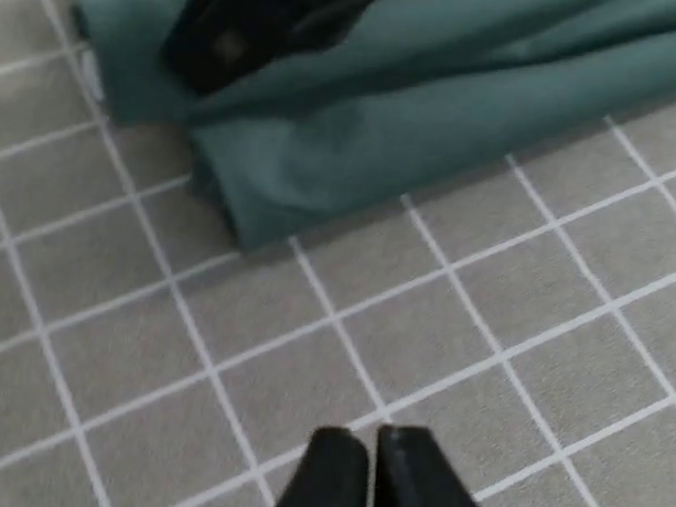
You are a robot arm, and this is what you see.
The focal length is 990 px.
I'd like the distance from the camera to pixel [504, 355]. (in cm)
36 cm.

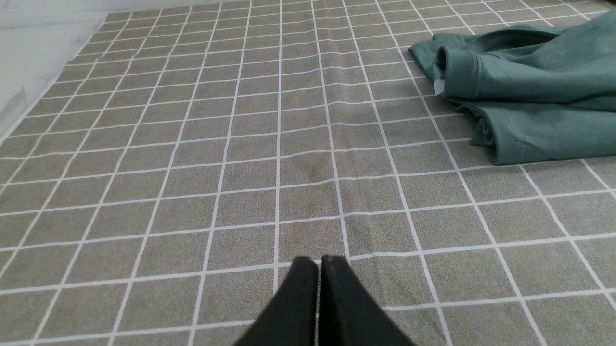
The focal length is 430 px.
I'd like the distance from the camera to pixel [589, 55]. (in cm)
40 cm.

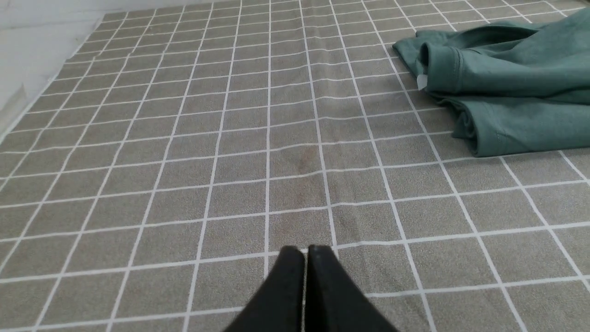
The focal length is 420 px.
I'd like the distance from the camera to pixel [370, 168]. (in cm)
34 cm.

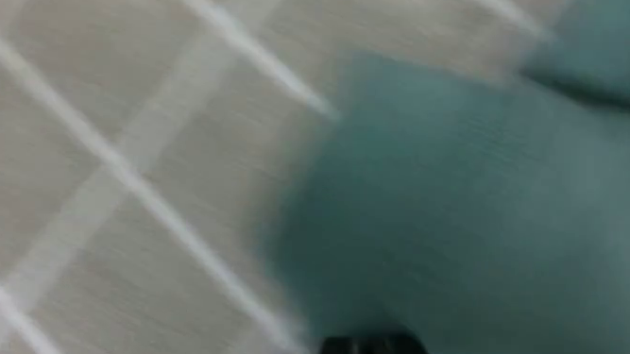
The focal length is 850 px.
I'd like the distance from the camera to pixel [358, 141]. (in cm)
17 cm.

